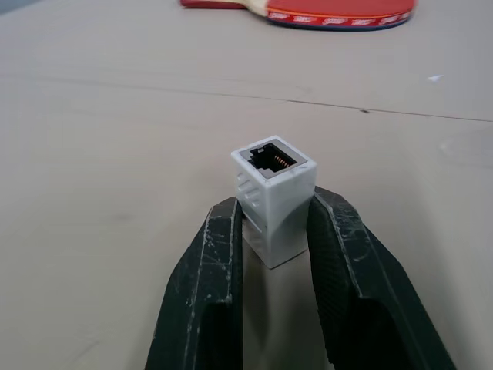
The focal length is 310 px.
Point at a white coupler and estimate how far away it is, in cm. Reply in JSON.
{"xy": [274, 199], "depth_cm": 8.1}
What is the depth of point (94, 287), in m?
0.086
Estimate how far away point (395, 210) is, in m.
0.103
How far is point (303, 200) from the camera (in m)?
0.087
